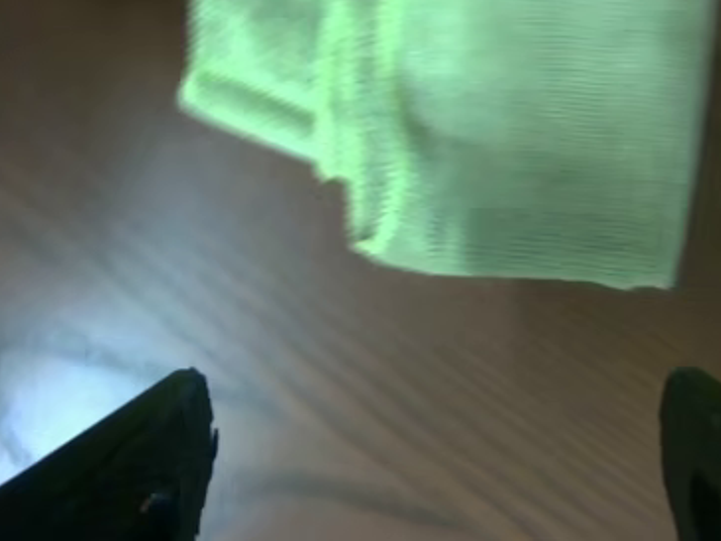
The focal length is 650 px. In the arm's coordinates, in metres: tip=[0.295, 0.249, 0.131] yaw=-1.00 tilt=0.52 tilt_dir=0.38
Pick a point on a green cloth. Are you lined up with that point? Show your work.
Green cloth: pixel (454, 44)
Going straight down, the gripper lands at: (388, 307)
Gap right in the image ~ 0.018 m
Gap up in the image ~ 0.088 m
Image right, in the arm's axes = (cos(yaw), sin(yaw)) = (cos(-1.00), sin(-1.00)) = (0.540, -0.841)
Image up, in the arm's axes = (-sin(yaw), cos(yaw)) = (0.841, 0.540)
Move = gap right * image right + gap up * image up = 0.018 * (0.540, -0.841) + 0.088 * (0.841, 0.540) = (0.084, 0.032) m
Goal = tip + move = (0.295, 0.249) + (0.084, 0.032) = (0.379, 0.281) m
Distance to move = sqrt(0.084**2 + 0.032**2) = 0.090 m
Lined up (within 0.02 m)? 0.090 >= 0.02, so no
